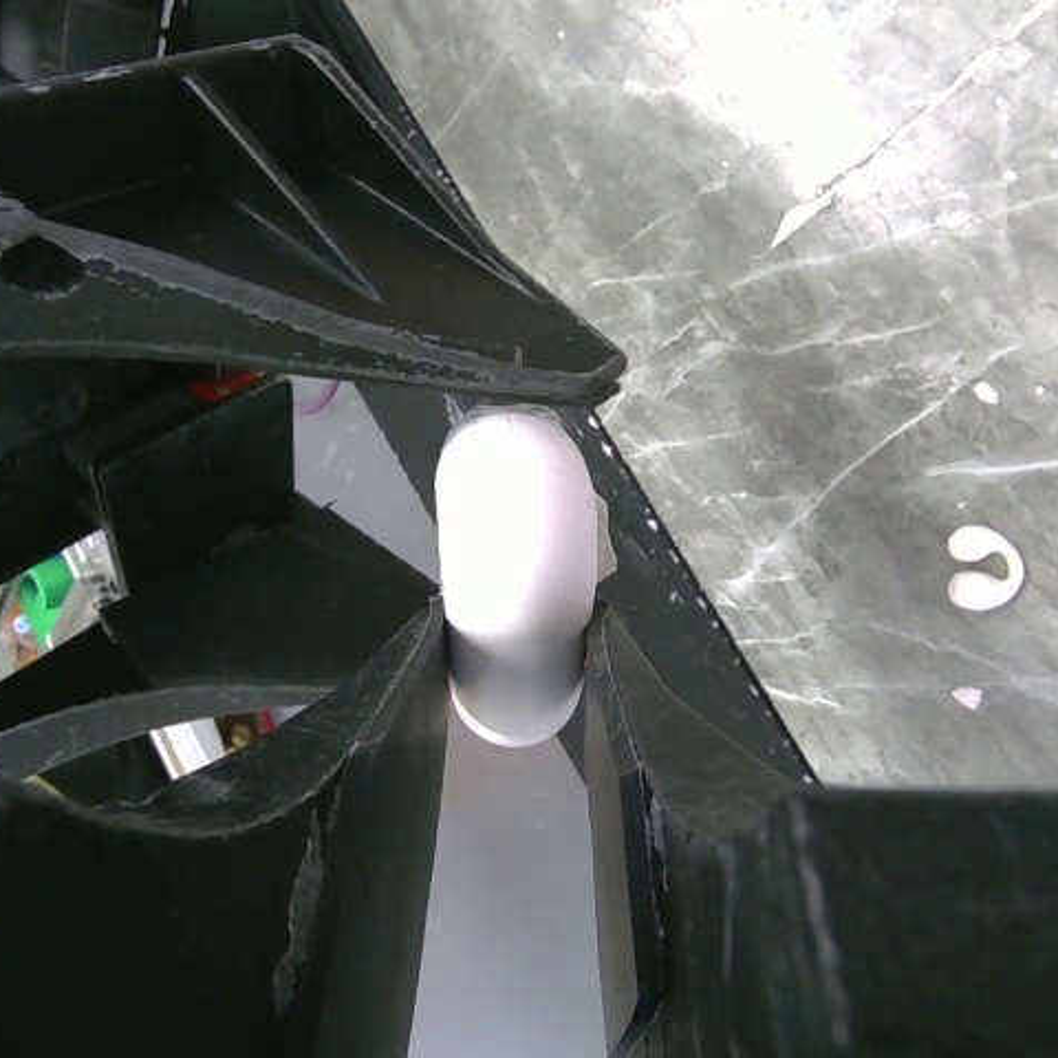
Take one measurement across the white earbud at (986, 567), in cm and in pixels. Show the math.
Real size ≈ 2.7 cm
Edge pixels: (986, 527), (986, 609)
Size in the image = 609 − 527 = 82 px
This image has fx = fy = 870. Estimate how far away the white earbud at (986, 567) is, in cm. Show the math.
Depth = focal length × real size ÷ size in the image = 870 × 2.7 ÷ 82 = 28.6 cm
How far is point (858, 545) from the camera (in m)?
0.316
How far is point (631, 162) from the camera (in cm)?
33.6
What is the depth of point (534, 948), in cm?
48.4
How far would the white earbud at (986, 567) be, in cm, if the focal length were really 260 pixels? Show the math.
Depth = focal length × real size ÷ size in the image = 260 × 2.7 ÷ 82 = 8.6 cm
